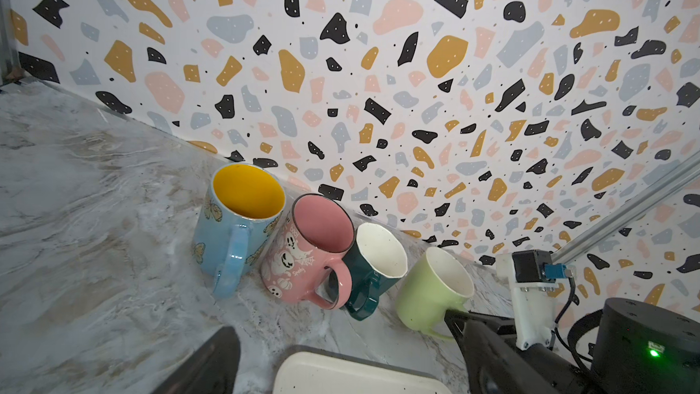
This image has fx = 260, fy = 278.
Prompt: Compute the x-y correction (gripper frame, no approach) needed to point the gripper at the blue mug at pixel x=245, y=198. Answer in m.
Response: 0.135 m to the left, 0.075 m down

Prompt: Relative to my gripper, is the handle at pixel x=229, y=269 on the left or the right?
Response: Left

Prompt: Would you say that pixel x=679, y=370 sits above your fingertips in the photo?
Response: No

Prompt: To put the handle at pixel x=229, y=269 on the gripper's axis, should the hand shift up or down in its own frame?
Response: Down

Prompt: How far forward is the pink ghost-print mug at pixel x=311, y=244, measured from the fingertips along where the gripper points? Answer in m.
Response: About 0.176 m

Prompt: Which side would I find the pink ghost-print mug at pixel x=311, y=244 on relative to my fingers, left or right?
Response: Left

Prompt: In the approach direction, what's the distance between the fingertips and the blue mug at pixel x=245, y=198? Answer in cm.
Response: About 24.2 cm

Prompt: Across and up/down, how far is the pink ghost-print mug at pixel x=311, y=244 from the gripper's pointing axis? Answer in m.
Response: 0.043 m to the left, 0.094 m down

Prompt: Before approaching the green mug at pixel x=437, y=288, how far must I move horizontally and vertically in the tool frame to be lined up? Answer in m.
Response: 0.118 m to the right, 0.184 m down

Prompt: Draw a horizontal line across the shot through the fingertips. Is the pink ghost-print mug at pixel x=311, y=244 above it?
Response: Yes

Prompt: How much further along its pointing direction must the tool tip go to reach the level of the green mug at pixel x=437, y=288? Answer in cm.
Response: About 20.1 cm

